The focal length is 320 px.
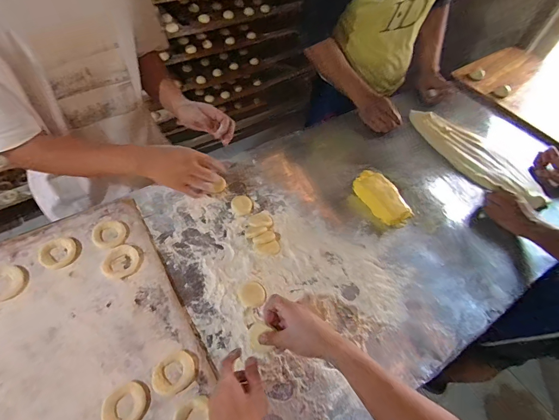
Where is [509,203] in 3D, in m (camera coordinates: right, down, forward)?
(0.540, -0.016, 0.748)

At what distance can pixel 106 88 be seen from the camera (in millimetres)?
678

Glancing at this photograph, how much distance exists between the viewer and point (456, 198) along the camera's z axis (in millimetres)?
806

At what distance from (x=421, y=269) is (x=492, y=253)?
18.2cm

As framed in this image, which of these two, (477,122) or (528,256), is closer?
(528,256)

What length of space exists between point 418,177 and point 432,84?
0.40 meters

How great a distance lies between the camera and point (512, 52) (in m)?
1.17

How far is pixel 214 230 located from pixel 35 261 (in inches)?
13.12

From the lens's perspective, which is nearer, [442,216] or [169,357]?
[169,357]

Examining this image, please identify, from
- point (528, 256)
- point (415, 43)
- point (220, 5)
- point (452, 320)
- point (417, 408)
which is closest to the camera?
point (417, 408)

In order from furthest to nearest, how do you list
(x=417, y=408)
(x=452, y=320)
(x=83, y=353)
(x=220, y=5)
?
(x=220, y=5), (x=452, y=320), (x=83, y=353), (x=417, y=408)

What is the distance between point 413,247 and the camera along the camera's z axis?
0.72m

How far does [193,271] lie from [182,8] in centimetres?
128.7

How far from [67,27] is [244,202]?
1.525 ft

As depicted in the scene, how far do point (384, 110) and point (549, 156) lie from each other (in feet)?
1.56

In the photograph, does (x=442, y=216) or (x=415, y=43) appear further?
(x=415, y=43)

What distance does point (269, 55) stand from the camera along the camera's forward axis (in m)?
1.68

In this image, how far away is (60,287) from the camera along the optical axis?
57.6 centimetres

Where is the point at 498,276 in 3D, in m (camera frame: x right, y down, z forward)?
(0.469, 0.142, 0.684)

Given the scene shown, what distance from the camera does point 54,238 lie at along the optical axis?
624 millimetres

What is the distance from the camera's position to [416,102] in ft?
3.57

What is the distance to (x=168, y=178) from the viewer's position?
61.5 cm

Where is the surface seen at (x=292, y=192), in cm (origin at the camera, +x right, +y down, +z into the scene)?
(3.2, -4.3, 77.1)
